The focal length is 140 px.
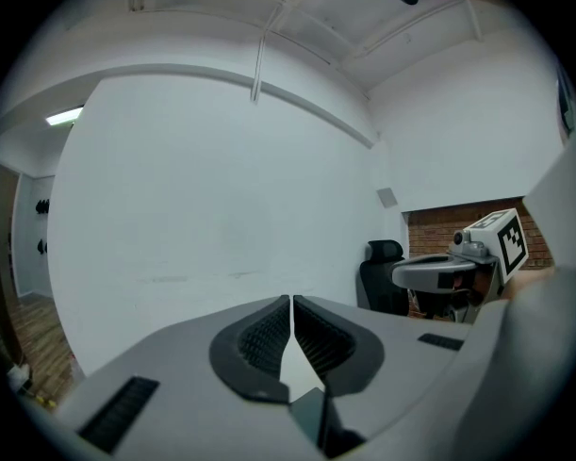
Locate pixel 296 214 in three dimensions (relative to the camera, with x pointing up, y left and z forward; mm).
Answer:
(83, -44, 729)

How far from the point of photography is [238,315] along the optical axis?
77mm

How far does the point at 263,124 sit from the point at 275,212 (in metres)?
0.49

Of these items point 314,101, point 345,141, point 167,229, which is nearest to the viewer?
point 167,229

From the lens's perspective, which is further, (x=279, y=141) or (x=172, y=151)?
(x=279, y=141)

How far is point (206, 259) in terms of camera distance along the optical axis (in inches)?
20.01

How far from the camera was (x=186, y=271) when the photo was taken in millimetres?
465

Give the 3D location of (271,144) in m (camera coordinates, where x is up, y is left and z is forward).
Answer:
(0.450, 0.089, 0.674)

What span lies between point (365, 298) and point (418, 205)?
100.3 cm

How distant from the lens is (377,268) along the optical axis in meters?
0.96

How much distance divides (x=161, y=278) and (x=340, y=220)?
3.249 ft

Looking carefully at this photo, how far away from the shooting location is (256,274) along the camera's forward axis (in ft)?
2.00

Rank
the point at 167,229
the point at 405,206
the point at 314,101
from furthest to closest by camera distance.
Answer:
1. the point at 405,206
2. the point at 314,101
3. the point at 167,229

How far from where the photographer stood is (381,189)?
1.19 meters

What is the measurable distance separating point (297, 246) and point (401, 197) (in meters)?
1.25

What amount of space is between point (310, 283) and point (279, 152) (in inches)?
28.79

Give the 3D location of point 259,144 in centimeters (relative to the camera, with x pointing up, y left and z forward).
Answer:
(43.1, 14.2, 64.1)

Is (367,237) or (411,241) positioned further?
(411,241)

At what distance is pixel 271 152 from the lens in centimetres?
67.5

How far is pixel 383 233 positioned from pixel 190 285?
1523 millimetres

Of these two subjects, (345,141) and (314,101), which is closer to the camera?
(314,101)

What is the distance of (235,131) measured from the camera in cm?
57.8

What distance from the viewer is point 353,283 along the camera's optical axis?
961 millimetres
